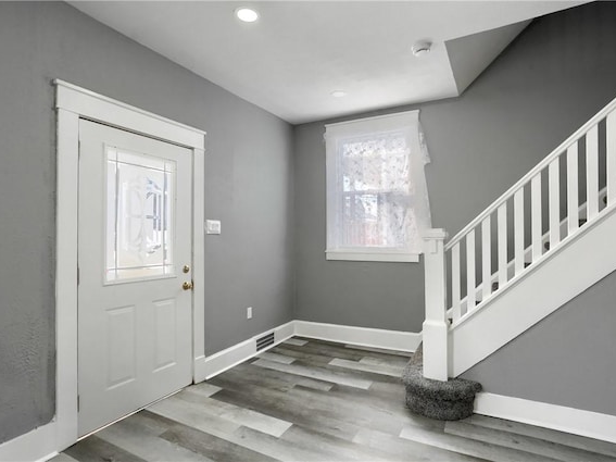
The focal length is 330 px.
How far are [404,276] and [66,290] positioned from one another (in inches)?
119

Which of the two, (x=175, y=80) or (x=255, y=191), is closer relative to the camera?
(x=175, y=80)

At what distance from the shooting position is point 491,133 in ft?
10.7

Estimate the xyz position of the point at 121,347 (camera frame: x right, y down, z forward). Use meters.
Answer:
(-1.30, 0.81, 2.34)

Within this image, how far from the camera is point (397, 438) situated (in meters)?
2.02

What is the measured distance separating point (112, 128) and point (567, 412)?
11.5 feet

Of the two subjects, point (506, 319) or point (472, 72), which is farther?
point (472, 72)

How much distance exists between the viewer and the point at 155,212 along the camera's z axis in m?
2.58

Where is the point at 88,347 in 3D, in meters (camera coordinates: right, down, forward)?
(-1.40, 0.74, 2.15)

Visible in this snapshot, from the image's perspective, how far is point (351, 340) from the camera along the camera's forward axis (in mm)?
3895

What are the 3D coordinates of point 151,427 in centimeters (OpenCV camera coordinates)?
(-103, 129, 221)

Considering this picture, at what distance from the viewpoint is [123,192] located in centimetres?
235

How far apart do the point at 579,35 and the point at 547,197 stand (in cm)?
151

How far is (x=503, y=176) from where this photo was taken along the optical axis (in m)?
3.22

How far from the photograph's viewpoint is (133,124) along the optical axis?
94.1 inches

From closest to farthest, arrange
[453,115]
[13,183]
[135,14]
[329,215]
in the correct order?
[13,183], [135,14], [453,115], [329,215]

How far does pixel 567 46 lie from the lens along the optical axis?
2989mm

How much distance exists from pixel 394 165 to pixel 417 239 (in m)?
0.87

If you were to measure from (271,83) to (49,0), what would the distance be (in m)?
1.61

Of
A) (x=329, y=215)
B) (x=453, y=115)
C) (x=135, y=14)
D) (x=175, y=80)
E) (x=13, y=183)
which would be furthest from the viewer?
(x=329, y=215)

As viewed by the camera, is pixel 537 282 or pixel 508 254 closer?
pixel 537 282

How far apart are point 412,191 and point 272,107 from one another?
5.94ft

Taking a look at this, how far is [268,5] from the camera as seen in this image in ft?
6.72
